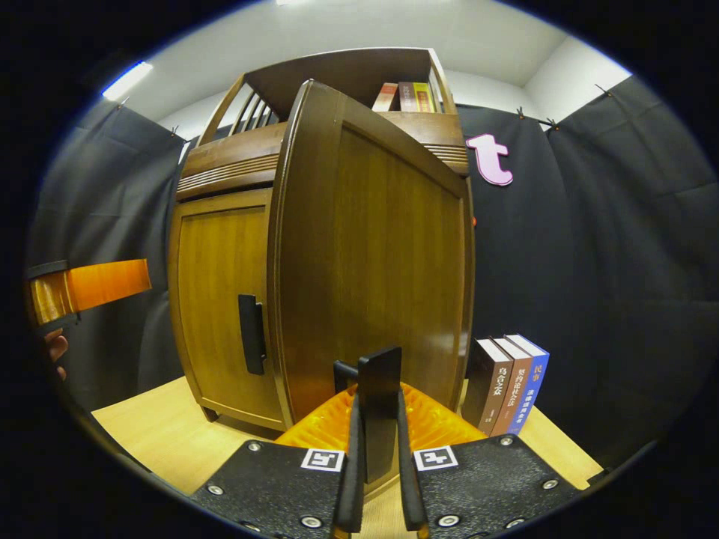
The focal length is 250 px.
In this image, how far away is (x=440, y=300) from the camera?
27.2 cm

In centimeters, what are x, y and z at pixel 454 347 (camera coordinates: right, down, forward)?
(14.2, 13.2, 31.9)

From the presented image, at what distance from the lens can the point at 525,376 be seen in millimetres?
334

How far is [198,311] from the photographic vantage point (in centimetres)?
39.4

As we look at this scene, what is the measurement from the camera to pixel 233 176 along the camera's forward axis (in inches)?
14.88

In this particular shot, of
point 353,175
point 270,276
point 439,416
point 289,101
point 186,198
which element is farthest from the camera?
point 289,101

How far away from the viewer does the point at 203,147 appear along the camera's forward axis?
0.40 metres

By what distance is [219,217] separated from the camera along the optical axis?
0.39m

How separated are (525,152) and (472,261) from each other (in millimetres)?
949

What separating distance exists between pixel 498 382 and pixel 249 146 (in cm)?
70.6

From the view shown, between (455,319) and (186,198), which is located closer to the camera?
(455,319)

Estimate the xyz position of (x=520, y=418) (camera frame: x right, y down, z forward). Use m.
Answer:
(0.344, 0.366, 0.332)

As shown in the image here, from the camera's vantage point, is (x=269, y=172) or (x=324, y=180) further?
(x=269, y=172)

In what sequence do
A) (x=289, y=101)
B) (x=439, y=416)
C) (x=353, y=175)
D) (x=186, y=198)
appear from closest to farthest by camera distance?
(x=439, y=416)
(x=353, y=175)
(x=186, y=198)
(x=289, y=101)

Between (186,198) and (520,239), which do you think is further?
(520,239)

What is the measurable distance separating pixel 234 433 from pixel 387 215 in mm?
670

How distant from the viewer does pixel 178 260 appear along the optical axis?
0.40 metres

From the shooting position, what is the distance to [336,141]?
0.15 metres

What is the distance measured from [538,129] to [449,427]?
1443 mm

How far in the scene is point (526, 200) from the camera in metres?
0.77

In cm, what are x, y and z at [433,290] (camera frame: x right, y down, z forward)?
(8.3, 2.7, 26.0)

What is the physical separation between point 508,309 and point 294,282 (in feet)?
2.93

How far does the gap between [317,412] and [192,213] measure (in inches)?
18.95
